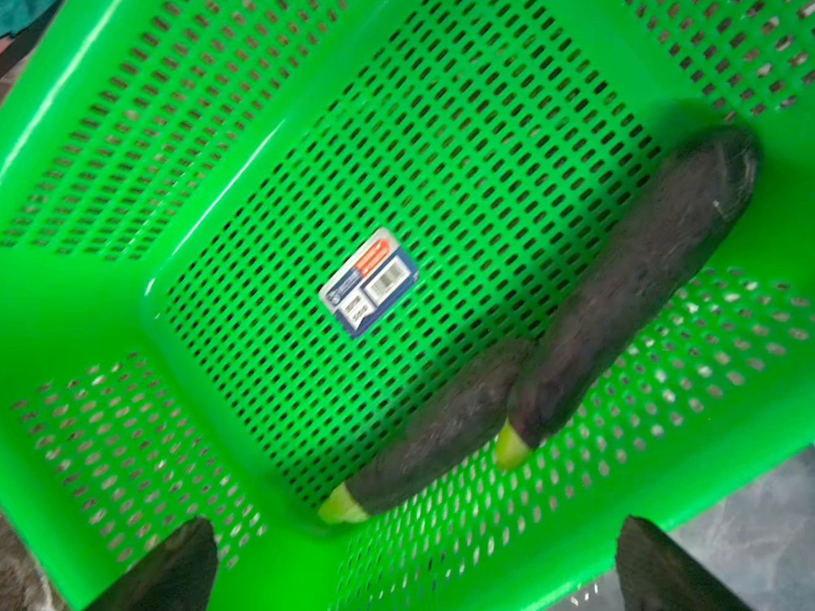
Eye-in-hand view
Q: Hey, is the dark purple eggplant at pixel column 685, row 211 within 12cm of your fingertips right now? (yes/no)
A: No
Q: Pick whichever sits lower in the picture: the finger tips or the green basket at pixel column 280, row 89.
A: The finger tips
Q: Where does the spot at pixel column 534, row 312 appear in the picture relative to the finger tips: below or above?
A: Above
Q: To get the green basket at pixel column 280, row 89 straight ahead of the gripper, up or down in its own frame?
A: Up
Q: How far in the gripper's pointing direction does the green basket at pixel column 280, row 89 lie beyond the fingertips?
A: 18.0cm
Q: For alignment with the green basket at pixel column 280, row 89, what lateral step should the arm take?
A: 7.2cm left
